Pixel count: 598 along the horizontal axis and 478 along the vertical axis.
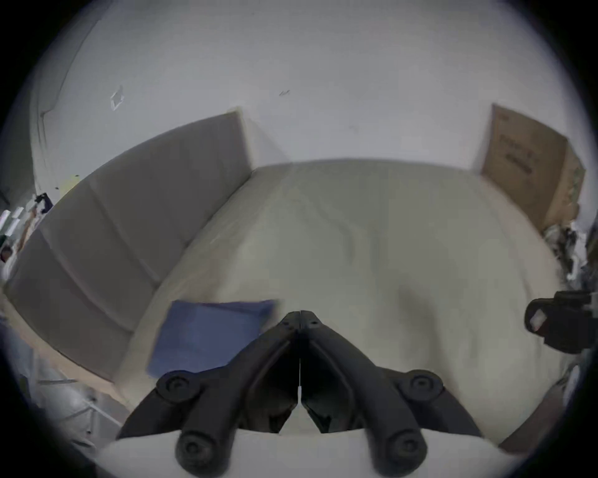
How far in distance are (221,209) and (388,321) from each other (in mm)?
657

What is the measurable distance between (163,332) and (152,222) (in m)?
0.29

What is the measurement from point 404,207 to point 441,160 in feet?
2.12

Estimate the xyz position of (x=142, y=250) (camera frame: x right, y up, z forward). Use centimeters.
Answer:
(-41.9, -2.7, 35.2)

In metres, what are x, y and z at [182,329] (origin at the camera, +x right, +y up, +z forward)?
(-0.235, -0.181, 0.278)

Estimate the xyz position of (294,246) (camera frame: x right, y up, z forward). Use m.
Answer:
(-0.012, -0.015, 0.436)

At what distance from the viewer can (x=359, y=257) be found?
38.2 centimetres

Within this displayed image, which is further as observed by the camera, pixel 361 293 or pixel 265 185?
pixel 265 185

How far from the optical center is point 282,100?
2.355 feet

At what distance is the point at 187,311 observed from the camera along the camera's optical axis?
1.023 feet

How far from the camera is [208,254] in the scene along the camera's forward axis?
1.499ft

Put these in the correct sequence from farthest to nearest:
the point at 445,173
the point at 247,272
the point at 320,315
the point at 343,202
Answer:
1. the point at 445,173
2. the point at 343,202
3. the point at 247,272
4. the point at 320,315

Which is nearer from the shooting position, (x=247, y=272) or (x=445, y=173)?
(x=247, y=272)

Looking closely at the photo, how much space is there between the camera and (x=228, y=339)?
0.26 metres

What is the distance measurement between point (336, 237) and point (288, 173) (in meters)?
0.52

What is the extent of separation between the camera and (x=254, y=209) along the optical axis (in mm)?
602

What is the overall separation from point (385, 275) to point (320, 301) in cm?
14.6

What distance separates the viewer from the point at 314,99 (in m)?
0.69

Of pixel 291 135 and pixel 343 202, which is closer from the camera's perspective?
pixel 343 202

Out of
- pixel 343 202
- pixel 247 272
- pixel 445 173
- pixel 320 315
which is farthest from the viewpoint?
pixel 445 173

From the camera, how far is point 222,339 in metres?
0.26

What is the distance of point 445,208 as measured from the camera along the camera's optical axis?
0.47 meters

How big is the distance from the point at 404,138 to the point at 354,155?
29.9cm
